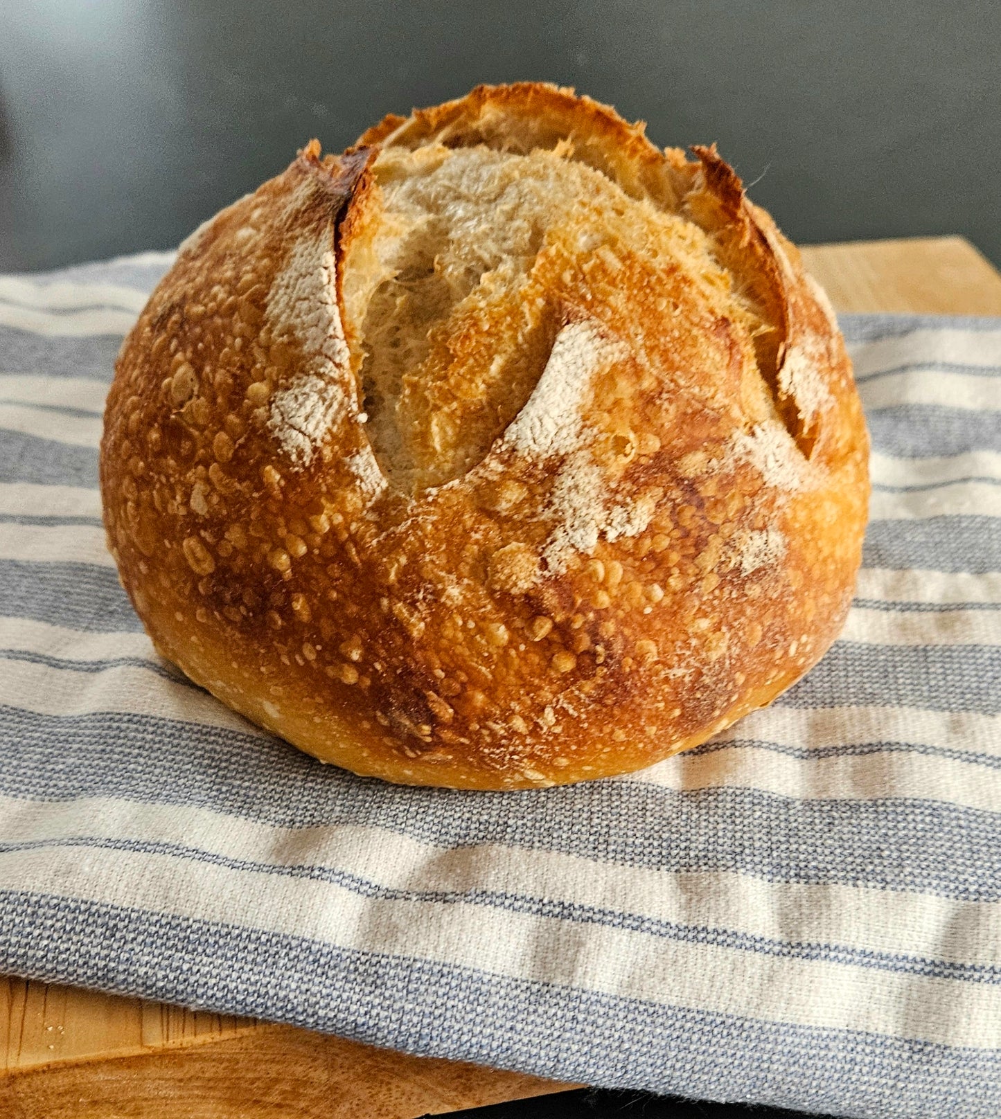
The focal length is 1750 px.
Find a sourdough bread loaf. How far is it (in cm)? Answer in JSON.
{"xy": [487, 448], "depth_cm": 45.2}
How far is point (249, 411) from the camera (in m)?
0.455
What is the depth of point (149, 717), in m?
0.504
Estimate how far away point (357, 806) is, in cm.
48.4
